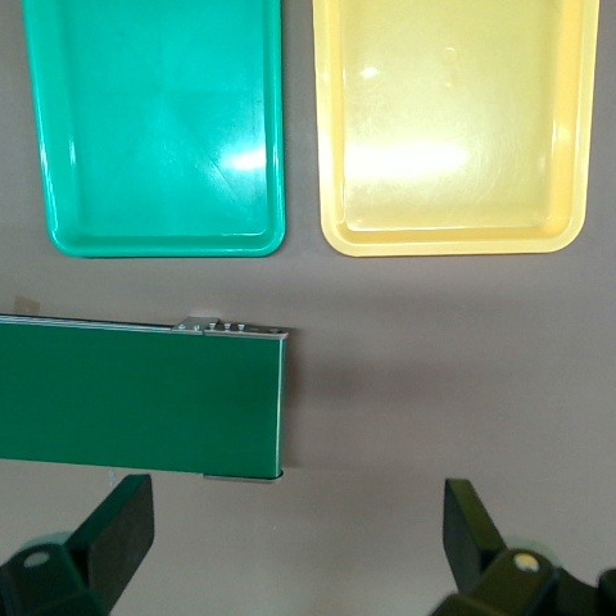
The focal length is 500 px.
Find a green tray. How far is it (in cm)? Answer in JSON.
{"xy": [157, 95], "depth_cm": 51.4}
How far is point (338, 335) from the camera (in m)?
0.554
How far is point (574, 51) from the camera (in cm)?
47.4
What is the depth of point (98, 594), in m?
0.115
